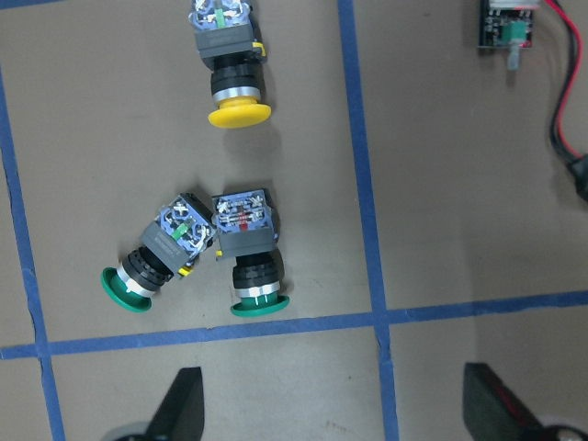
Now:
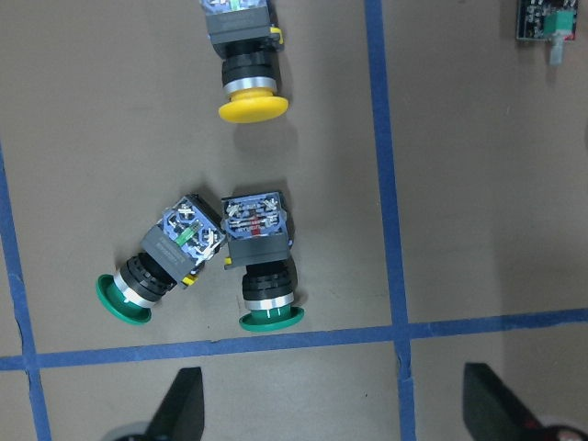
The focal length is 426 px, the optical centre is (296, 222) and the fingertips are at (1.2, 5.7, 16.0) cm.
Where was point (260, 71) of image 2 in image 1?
[244, 82]
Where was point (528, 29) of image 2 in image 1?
[487, 38]
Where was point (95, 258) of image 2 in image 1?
[100, 253]
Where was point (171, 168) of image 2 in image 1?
[167, 170]
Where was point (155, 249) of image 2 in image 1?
[154, 243]
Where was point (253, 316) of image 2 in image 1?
[243, 303]
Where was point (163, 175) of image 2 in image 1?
[161, 176]
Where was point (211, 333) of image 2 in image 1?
[206, 321]
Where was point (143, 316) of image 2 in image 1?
[144, 305]
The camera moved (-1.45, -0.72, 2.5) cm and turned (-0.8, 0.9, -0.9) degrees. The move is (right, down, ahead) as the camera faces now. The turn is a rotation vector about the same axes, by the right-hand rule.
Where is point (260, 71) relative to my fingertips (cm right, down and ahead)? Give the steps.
Same point in image 1: (244, 82)
Lens distortion: small
Without the rotation = (244, 82) rotated by (0.8, -0.9, 0.9) degrees = (239, 74)
Parallax in x = 239 − 260 = -21 px
Pixels from centre = 239 − 296 = -57 px
Depth = (focal length × move right − pixels from centre × move ahead) / parallax = (426 × (-1.45) − (-57) × 2.5) / (-21) = (-617.7 − (-142.5)) / (-21) = -475.2 / (-21) = 22.6 cm
Right of the camera = (x − centre x) × depth / focal length = (260 − 296) × 22.6 / 426 = -1.9 cm
Down from the camera = (y − centre y) × depth / focal length = (71 − 222) × 22.6 / 426 = -8.0 cm
Offset = (right, down, depth) − fingertips = (-1.9, -8.0, 22.6) − (1.2, 5.7, 16.0) = (-3.1, -13.7, 6.6) cm
Between the fingers? no
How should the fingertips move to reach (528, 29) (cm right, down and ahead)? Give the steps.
Same point in image 1: (487, 38)
Lens distortion: small
Without the rotation = (487, 38) rotated by (0.8, -0.9, 0.9) degrees = (483, 35)
Parallax in x = 483 − 528 = -45 px
Pixels from centre = 483 − 296 = 187 px
Depth = (focal length × move right − pixels from centre × move ahead) / parallax = (426 × (-1.45) − 187 × 2.5) / (-45) = (-617.7 − 467.5) / (-45) = -1085.2 / (-45) = 24.1 cm
Right of the camera = (x − centre x) × depth / focal length = (528 − 296) × 24.1 / 426 = 13.1 cm
Down from the camera = (y − centre y) × depth / focal length = (29 − 222) × 24.1 / 426 = -10.9 cm
Offset = (right, down, depth) − fingertips = (13.1, -10.9, 24.1) − (1.2, 5.7, 16.0) = (11.9, -16.6, 8.1) cm
Between the fingers? no
